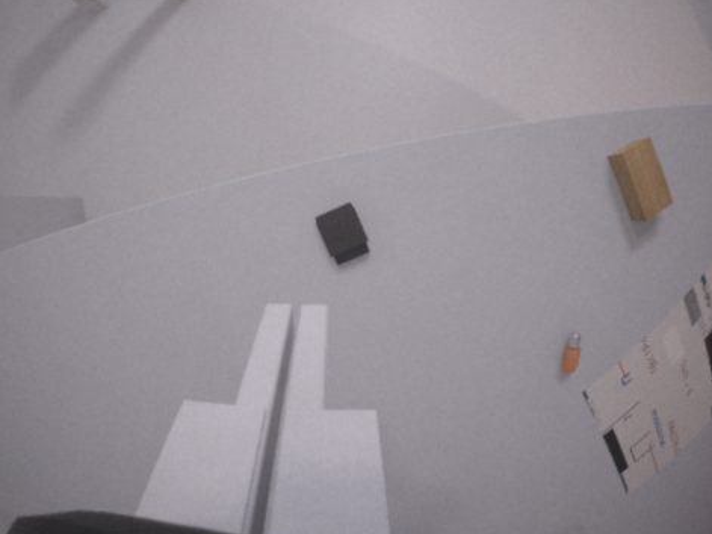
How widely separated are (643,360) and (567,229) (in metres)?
0.175

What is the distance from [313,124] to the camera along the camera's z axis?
1.081m

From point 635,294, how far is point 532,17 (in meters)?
1.144

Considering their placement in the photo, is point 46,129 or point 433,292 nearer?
point 433,292

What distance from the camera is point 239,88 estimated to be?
1.076 meters

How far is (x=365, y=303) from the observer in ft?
1.029

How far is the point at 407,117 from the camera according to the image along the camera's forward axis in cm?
106.1

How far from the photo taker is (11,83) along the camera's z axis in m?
1.116

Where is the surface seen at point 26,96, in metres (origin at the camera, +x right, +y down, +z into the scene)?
(-1.509, -0.747, 1.120)

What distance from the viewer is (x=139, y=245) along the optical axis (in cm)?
32.0

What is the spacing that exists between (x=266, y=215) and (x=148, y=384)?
0.223m

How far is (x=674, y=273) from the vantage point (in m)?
0.291

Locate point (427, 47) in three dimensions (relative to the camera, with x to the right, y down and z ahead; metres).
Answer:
(0.230, -0.677, 1.022)

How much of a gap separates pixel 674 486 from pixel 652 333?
0.277m

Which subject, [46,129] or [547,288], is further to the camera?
[46,129]

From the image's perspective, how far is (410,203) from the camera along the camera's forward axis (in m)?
0.299
